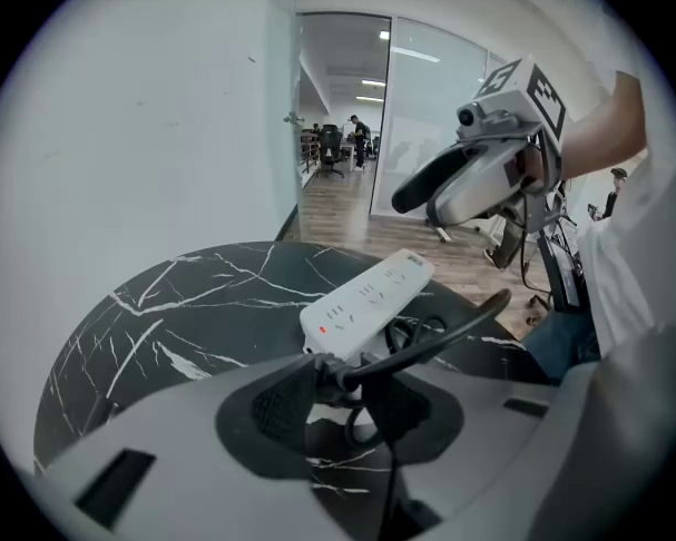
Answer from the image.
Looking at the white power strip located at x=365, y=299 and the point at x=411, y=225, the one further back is the point at x=411, y=225.
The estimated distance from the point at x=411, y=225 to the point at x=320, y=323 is 7.2 ft.
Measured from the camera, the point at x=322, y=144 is 10.8 ft away.
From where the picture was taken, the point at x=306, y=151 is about 11.6 ft away.
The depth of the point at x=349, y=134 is 11.0 ft.
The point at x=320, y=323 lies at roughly 0.4 ft from the camera.
